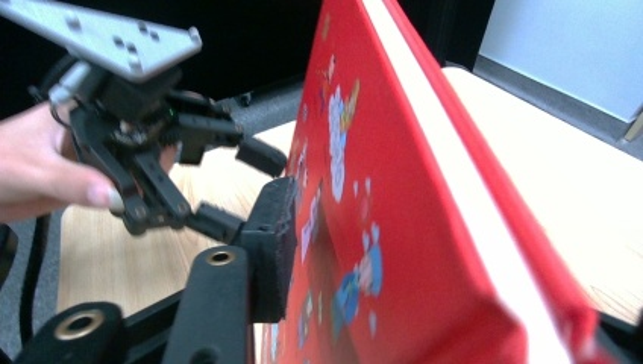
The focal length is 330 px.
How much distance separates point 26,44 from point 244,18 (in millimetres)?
693

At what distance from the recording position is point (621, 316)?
254 mm

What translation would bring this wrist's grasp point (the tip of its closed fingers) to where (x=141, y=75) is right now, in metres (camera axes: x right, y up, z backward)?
(-0.098, 0.060, -0.051)

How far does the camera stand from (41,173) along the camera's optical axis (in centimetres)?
18.6

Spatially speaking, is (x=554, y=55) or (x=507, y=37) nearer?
(x=554, y=55)

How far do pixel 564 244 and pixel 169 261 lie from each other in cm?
37.1

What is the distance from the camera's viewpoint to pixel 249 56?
138.5cm

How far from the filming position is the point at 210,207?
0.197 metres

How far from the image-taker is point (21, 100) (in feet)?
3.578

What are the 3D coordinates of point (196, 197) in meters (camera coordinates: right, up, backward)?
(-0.141, -0.018, -0.374)

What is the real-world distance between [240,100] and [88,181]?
1534 mm

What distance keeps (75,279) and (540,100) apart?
1.731 metres

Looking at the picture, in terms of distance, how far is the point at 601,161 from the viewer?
37.1 cm

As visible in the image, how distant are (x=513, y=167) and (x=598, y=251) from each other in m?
0.116

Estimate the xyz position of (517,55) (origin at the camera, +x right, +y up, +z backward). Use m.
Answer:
(0.902, 0.578, -1.492)

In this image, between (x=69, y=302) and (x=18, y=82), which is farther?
(x=18, y=82)

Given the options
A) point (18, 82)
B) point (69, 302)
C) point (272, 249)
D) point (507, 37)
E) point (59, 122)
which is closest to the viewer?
point (272, 249)

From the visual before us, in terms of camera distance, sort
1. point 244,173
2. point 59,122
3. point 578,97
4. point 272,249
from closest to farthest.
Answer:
point 272,249
point 59,122
point 244,173
point 578,97

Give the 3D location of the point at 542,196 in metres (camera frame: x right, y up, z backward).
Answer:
(0.232, -0.015, -0.342)

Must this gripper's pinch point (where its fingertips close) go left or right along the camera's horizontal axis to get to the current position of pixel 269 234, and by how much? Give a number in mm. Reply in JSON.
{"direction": "left", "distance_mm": 22}

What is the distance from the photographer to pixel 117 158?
0.645ft

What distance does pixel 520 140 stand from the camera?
406 millimetres

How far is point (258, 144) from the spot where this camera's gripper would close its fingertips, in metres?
0.155

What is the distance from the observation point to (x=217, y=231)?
0.653 feet

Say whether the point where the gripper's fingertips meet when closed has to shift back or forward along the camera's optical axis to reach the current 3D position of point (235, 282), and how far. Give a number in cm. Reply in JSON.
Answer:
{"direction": "back", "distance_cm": 4.4}

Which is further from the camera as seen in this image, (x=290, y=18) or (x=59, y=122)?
(x=290, y=18)

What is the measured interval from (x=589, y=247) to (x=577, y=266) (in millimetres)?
27
